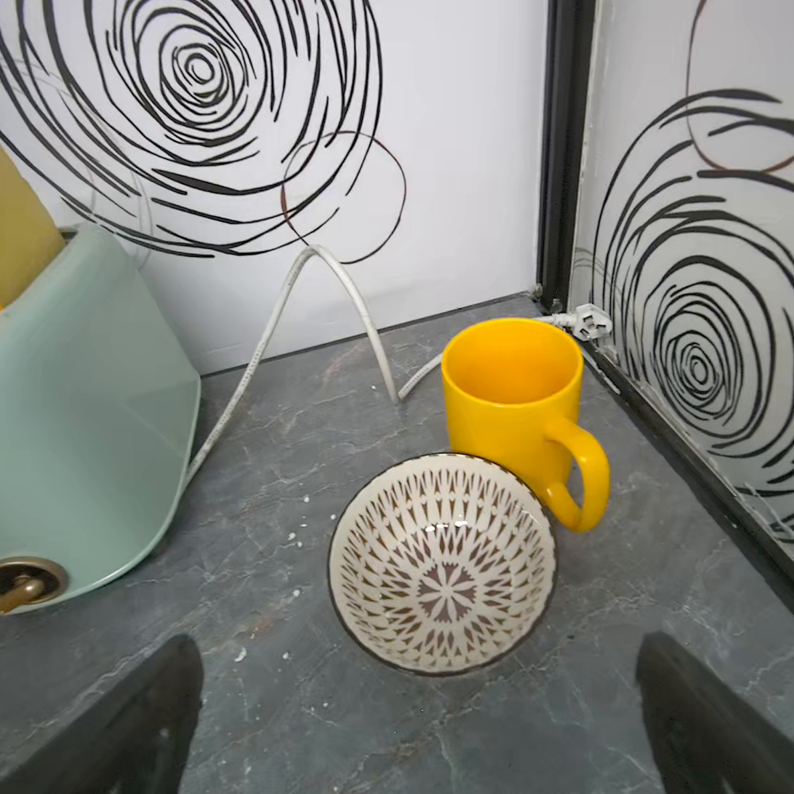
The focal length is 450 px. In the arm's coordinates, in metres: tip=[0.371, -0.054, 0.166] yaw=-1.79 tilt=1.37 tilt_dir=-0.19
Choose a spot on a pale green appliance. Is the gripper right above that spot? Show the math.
Pale green appliance: at (21, 428)
Going straight down, the gripper lands: below the picture
Error right in the picture ≈ -0.209 m
Error up in the picture ≈ 0.124 m
Picture right, in the arm's axes = (cos(yaw), sin(yaw)) = (cos(-1.79), sin(-1.79)) = (-0.217, -0.976)
Picture up, in the arm's axes = (-sin(yaw), cos(yaw)) = (0.976, -0.217)
Move = error right × picture right + error up × picture up = -0.209 × (-0.217, -0.976) + 0.124 × (0.976, -0.217) = (0.166, 0.177) m
Goal = tip + move = (0.371, -0.054) + (0.166, 0.177) = (0.537, 0.123) m
Length of the move = √(0.166² + 0.177²) = 0.243 m
Lined up (within 0.02 m)? 0.243 ≥ 0.02, so no
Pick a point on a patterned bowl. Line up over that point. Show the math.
Patterned bowl: at (440, 570)
Going straight down, the gripper lands: below the picture
Error right in the picture ≈ -0.011 m
Error up in the picture ≈ 0.105 m
Picture right, in the arm's axes = (cos(yaw), sin(yaw)) = (cos(-1.79), sin(-1.79)) = (-0.217, -0.976)
Picture up, in the arm's axes = (-sin(yaw), cos(yaw)) = (0.976, -0.217)
Move = error right × picture right + error up × picture up = -0.011 × (-0.217, -0.976) + 0.105 × (0.976, -0.217) = (0.105, -0.012) m
Goal = tip + move = (0.371, -0.054) + (0.105, -0.012) = (0.476, -0.066) m
Length of the move = √(0.105² + (-0.012)²) = 0.106 m
Lined up before moving (within 0.02 m)? 0.106 ≥ 0.02, so no
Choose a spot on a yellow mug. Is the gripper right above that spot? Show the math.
Yellow mug: at (511, 363)
Going straight down, the gripper lands: below the picture
Error right in the picture ≈ 0.045 m
Error up in the picture ≈ 0.201 m
Picture right, in the arm's axes = (cos(yaw), sin(yaw)) = (cos(-1.79), sin(-1.79)) = (-0.217, -0.976)
Picture up, in the arm's axes = (-sin(yaw), cos(yaw)) = (0.976, -0.217)
Move = error right × picture right + error up × picture up = 0.045 × (-0.217, -0.976) + 0.201 × (0.976, -0.217) = (0.186, -0.088) m
Goal = tip + move = (0.371, -0.054) + (0.186, -0.088) = (0.557, -0.142) m
Length of the move = √(0.186² + (-0.088)²) = 0.206 m
Lined up (within 0.02 m)? 0.206 ≥ 0.02, so no
